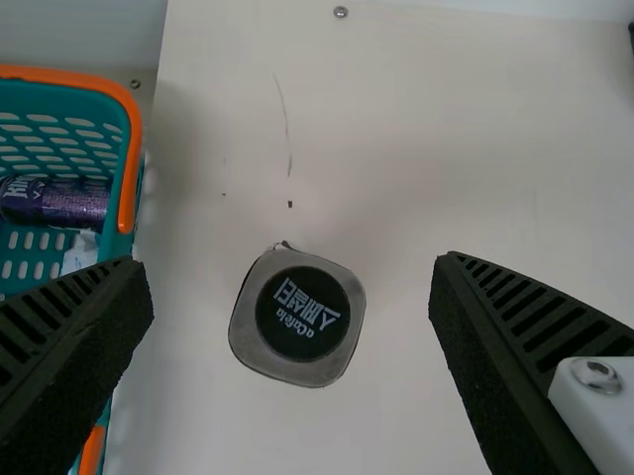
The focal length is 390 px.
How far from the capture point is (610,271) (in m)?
0.346

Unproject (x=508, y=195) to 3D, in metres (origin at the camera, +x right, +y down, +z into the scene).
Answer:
(0.177, -0.033, 0.356)

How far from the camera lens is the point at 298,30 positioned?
379mm

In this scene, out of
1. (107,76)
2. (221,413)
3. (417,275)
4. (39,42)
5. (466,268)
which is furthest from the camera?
(107,76)

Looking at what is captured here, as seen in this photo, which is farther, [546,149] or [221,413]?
[546,149]

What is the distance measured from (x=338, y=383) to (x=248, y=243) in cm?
13.5

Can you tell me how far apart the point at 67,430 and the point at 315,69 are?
1.169 feet

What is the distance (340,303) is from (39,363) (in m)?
0.103

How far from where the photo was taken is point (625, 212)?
36.1 centimetres

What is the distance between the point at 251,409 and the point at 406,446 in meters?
0.124

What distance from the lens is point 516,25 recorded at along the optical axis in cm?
40.1

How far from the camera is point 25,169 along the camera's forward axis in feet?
1.385

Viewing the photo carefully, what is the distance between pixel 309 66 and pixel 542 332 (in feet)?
1.139

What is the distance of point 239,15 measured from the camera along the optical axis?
378mm

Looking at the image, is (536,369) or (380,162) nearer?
(536,369)

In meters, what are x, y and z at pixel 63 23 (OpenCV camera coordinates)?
(-0.284, -0.233, 0.429)

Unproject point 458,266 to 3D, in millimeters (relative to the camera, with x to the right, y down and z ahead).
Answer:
(39, 10, 106)

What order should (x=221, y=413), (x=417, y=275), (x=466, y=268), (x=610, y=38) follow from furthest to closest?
(x=610, y=38)
(x=417, y=275)
(x=221, y=413)
(x=466, y=268)

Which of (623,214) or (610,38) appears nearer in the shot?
(623,214)

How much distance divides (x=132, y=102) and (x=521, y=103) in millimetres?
356

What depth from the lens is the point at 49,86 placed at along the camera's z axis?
0.303 m

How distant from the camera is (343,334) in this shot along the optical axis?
0.152 meters

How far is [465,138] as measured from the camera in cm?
36.6
